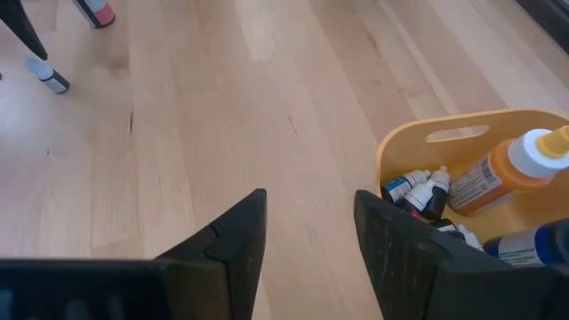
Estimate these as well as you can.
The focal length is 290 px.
Need depth of the orange bottle at (498,173) from the camera.
[a] 100 mm [b] 188 mm
[b] 188 mm
Looking at the image, is the orange bottle at (498,173) situated on the gripper's left or right?
[a] right [b] left
[a] right
